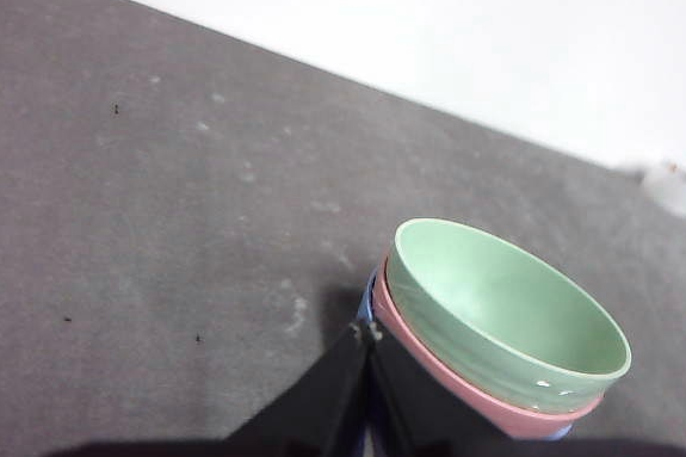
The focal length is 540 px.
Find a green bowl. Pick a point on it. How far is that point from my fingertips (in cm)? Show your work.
Where the fingertips would meet: pixel (366, 335), depth ≈ 13.3 cm
Green bowl: pixel (499, 315), depth ≈ 39.8 cm
Ahead = object depth − fingertip depth = 39.8 − 13.3 = 26.5 cm
Right of the fingertips ≈ 9.7 cm
Down from the fingertips ≈ 3.9 cm
Distance = √(ahead² + right² + down²) = √(26.5² + 9.7² + 3.9²) = 28.5 cm
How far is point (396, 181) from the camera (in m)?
0.636
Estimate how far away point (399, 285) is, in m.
0.298
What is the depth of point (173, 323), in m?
0.338
